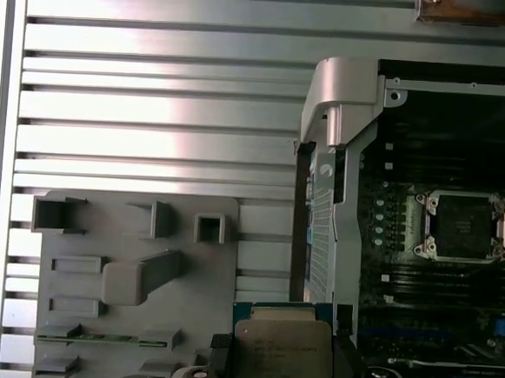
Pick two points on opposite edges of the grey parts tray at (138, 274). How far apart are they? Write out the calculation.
Actual size ~ 21.7 cm
Edges: (39, 285), (234, 285)
Size in pixels = 234 - 39 = 195 px
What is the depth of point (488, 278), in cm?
36.2
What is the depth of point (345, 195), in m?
0.233
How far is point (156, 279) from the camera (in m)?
0.298
